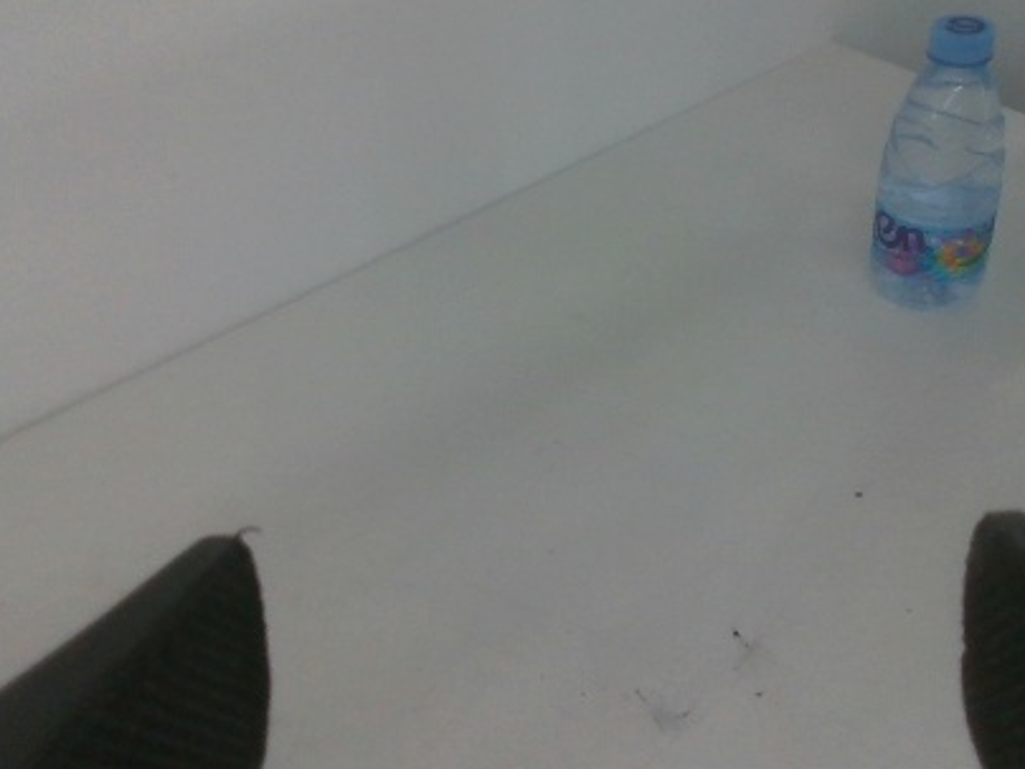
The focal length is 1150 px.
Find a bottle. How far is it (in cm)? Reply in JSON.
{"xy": [934, 176], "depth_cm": 59.4}
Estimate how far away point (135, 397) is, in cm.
66.6
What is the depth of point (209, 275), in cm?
68.6
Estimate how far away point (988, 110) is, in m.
0.58
